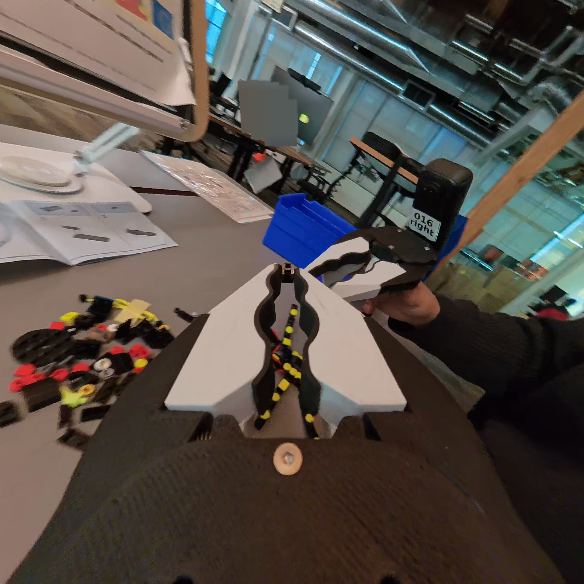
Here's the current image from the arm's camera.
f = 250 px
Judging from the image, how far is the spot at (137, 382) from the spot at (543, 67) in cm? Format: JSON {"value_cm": 472.4}
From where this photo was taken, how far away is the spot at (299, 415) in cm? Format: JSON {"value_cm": 24.4}
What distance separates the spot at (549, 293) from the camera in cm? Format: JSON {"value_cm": 342.2}
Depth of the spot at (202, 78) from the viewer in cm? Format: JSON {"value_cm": 35.0}
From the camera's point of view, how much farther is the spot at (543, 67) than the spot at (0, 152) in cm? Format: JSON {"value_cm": 246.9}
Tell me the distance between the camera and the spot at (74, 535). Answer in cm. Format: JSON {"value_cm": 4.3}
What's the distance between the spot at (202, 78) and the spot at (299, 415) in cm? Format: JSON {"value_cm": 46.2}
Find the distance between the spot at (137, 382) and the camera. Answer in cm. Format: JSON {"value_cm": 6.9}
